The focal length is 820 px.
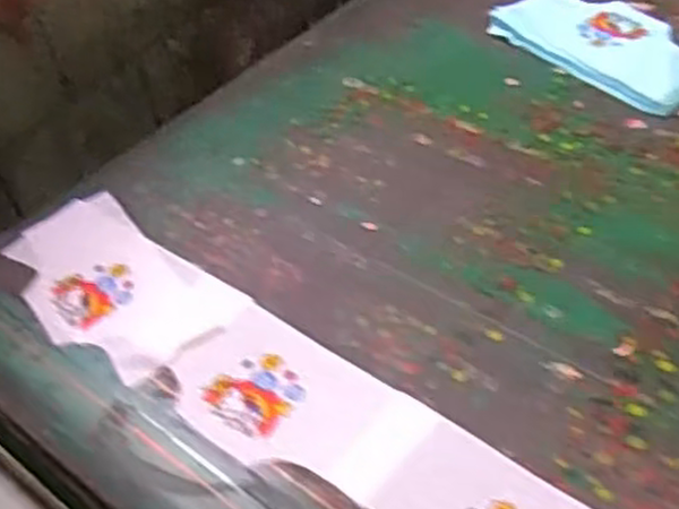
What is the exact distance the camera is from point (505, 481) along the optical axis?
0.644 metres

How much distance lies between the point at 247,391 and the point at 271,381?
0.023 meters

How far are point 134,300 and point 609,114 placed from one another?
1.895 ft

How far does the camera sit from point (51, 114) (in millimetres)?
1635

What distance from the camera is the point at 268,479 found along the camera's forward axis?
2.205 feet

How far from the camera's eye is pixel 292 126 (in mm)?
1005

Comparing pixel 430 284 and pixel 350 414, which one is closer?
pixel 350 414

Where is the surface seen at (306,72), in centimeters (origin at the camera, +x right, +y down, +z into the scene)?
(-4.4, -24.2, 109.6)

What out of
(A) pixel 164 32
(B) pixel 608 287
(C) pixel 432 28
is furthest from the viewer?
(A) pixel 164 32

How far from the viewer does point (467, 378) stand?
71.3 cm

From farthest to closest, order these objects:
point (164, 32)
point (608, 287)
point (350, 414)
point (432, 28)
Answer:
point (164, 32), point (432, 28), point (608, 287), point (350, 414)

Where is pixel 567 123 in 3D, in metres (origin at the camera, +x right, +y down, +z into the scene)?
(0.266, -0.152, 0.948)

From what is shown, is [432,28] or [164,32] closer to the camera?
[432,28]

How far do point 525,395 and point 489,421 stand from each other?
0.042m

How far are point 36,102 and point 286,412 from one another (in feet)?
3.660

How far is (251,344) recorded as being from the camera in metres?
0.765

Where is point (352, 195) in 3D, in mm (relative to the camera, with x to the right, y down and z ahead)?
(14, -65, 894)

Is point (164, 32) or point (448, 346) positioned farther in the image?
point (164, 32)

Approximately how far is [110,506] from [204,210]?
0.347 metres

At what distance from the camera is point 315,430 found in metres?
0.698

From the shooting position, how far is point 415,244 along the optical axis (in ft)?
2.767

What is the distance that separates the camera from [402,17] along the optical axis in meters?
1.151

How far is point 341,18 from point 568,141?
1.387 feet
